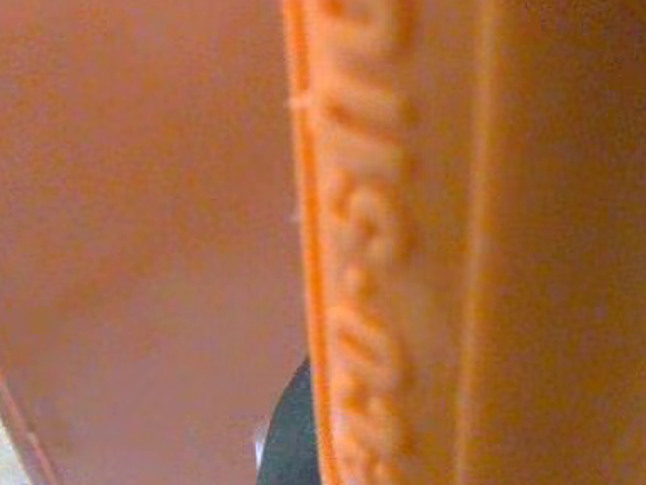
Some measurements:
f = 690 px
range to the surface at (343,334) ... 67mm
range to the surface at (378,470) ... 68mm
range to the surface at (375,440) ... 68mm
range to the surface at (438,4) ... 49mm
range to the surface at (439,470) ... 64mm
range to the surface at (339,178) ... 61mm
